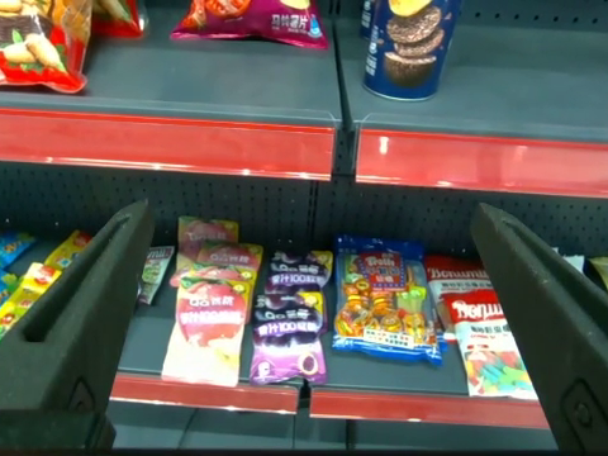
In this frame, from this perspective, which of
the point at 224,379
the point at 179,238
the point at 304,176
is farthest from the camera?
the point at 179,238

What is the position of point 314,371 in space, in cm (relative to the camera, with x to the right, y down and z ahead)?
(1.6, 20.8, 59.0)

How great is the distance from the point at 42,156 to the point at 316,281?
18.84 inches

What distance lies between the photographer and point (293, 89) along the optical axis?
352mm

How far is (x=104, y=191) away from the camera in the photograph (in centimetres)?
72.0

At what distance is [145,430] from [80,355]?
95.6 centimetres

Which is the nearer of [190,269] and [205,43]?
[205,43]

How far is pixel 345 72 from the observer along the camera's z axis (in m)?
0.388

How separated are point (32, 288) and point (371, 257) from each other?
58.8cm

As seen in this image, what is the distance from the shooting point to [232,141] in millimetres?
306

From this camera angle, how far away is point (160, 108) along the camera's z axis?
303 mm

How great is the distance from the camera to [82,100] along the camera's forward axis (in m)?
0.312

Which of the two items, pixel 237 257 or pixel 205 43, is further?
pixel 237 257

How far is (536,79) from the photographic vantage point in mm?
400

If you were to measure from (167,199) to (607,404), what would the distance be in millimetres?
723

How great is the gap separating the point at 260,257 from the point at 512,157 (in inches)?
20.08

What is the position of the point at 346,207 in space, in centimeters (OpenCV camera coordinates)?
(7.6, -3.7, 73.9)

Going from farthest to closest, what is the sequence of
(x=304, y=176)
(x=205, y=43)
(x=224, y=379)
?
(x=224, y=379) > (x=205, y=43) > (x=304, y=176)

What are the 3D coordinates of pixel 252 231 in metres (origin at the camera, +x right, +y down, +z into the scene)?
(-0.096, 0.007, 0.779)

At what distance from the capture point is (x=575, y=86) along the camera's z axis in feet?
1.285

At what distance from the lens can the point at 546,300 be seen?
0.095m

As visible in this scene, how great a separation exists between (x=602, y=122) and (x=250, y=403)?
1.731 ft

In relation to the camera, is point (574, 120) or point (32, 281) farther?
point (32, 281)
